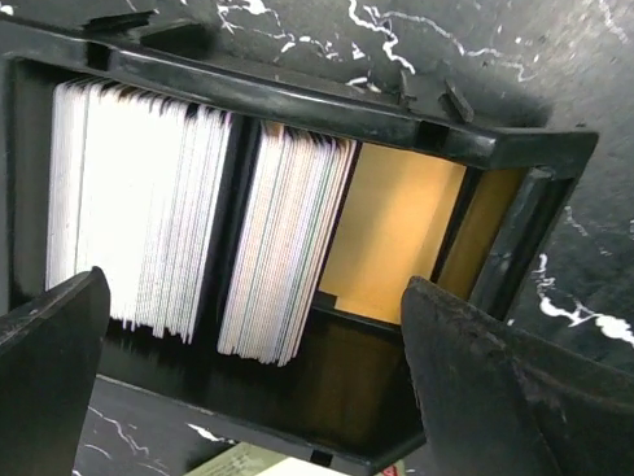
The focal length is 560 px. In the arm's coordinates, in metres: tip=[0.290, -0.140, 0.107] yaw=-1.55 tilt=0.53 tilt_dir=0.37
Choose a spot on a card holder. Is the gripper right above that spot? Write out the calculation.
Card holder: pixel (466, 184)
Spot straight below the gripper: (274, 230)
Offset right in the image ≈ 0.066 m
Offset up in the image ≈ 0.004 m
Image right, in the arm's axes = (cos(yaw), sin(yaw)) = (cos(-1.55), sin(-1.55)) = (0.021, -1.000)
Image up, in the arm's axes = (-sin(yaw), cos(yaw)) = (1.000, 0.021)
Move = offset right × image right + offset up × image up = 0.066 × (0.021, -1.000) + 0.004 × (1.000, 0.021) = (0.005, -0.066) m
Target = tip + move = (0.290, -0.140) + (0.005, -0.066) = (0.295, -0.206) m
Distance to move = √(0.005² + (-0.066)²) = 0.066 m
Lined up (within 0.02 m)? 0.066 ≥ 0.02, so no
